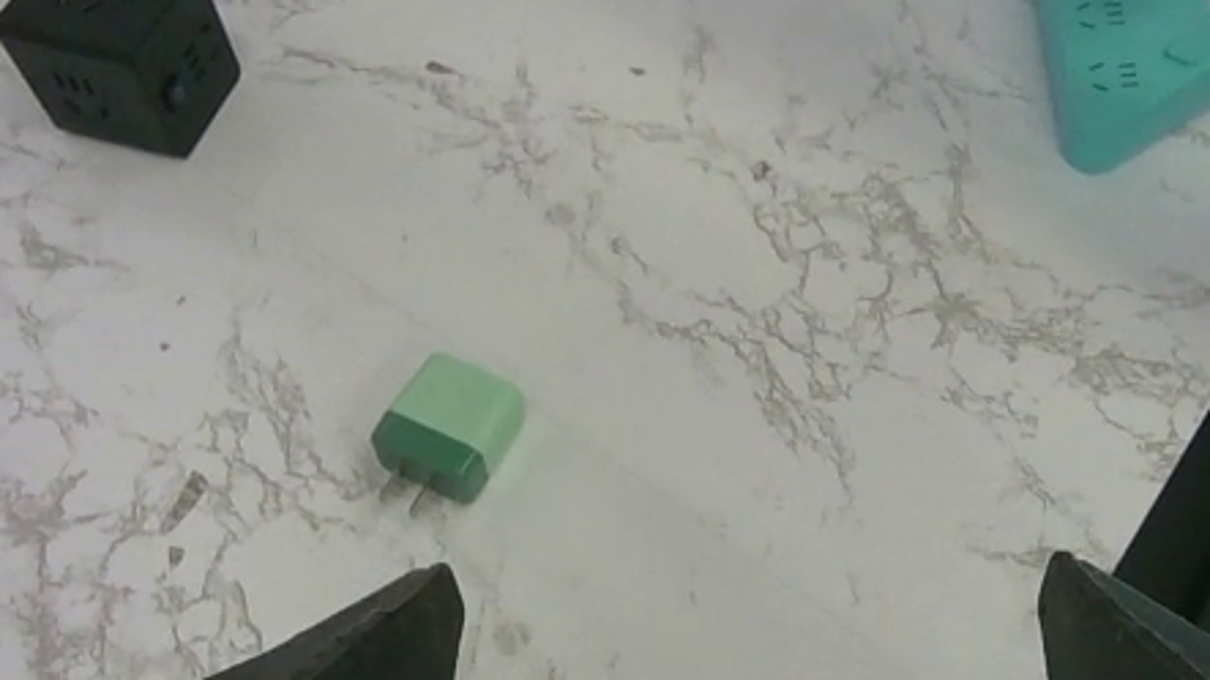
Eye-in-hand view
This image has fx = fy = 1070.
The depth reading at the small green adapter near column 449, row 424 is 394 mm.
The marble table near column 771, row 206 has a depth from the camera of 492 mm.
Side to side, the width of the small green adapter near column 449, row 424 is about 45 mm.
